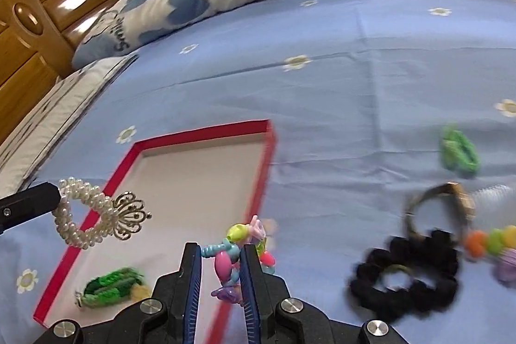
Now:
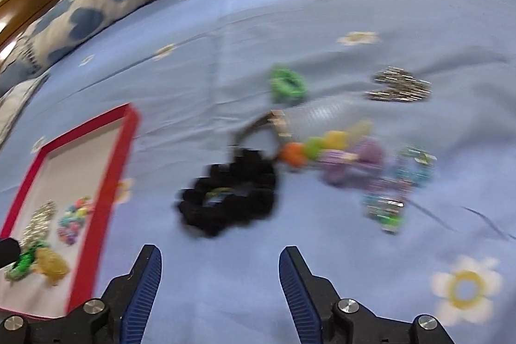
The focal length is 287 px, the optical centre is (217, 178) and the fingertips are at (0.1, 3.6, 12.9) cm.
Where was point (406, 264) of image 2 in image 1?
out of view
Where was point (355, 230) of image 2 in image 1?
[513, 334]
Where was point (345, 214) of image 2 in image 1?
[508, 316]
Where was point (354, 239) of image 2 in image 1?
[511, 343]
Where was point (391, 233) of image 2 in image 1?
out of view
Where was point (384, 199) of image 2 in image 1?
out of view
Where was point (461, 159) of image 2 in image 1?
out of view
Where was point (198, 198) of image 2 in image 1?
[374, 275]
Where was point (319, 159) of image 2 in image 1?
[500, 256]
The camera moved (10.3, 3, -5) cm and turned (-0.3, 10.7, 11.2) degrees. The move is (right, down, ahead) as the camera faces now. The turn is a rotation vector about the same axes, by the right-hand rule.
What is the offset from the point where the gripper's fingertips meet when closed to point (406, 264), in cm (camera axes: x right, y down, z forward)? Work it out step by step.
Same point in image 1: out of view, so can't triangulate
Depth: about 14.3 cm
Right of the camera: about 11.7 cm
Down from the camera: about 5.3 cm
Offset = (right, down, depth) - fingertips = (11.7, 5.3, 14.3) - (0.1, 3.6, 12.9) = (11.6, 1.7, 1.4) cm
Would closing now pinch that exact spot? no
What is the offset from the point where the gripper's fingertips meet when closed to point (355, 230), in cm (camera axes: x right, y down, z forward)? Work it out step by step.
Same point in image 1: (513, 334)
Lens distortion: too large to triangulate
Depth: about 17.4 cm
Right of the camera: about 9.3 cm
Down from the camera: about 3.5 cm
Offset = (right, down, depth) - fingertips = (9.3, 3.5, 17.4) - (0.1, 3.6, 12.9) = (9.2, -0.1, 4.5) cm
Would closing now pinch that exact spot? no
